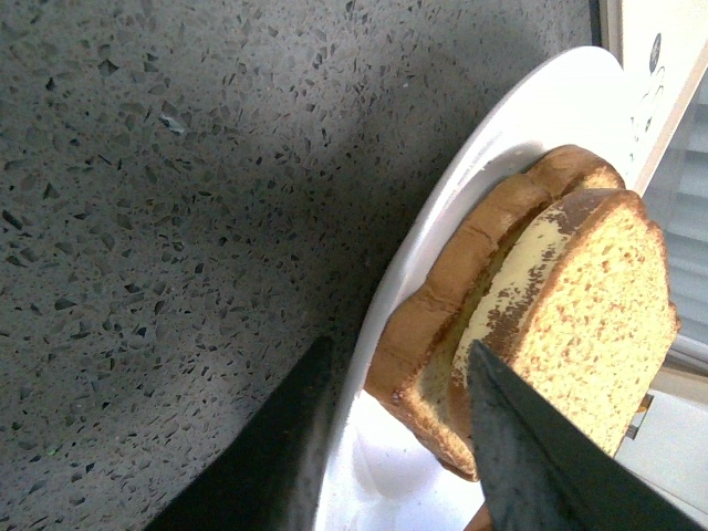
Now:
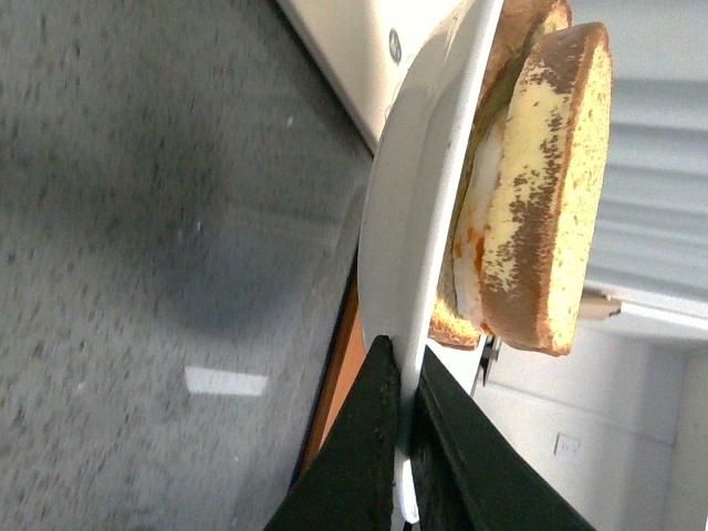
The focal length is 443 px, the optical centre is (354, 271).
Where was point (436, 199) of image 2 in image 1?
moved
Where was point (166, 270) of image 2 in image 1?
hidden
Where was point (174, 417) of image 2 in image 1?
hidden
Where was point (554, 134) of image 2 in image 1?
moved
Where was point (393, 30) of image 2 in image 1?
[663, 35]
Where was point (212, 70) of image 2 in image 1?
[540, 32]
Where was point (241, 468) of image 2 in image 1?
hidden
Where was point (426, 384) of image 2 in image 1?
on the gripper
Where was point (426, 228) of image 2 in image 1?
moved
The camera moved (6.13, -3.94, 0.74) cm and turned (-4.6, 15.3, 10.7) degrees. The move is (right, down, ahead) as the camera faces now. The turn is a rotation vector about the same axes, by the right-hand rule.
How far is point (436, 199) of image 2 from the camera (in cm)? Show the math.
Match in image 1: it moved, so can't triangulate
Estimated depth ≈ 7.6 cm
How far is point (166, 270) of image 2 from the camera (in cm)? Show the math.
Match in image 1: hidden, so can't triangulate
Estimated depth ≈ 16.8 cm
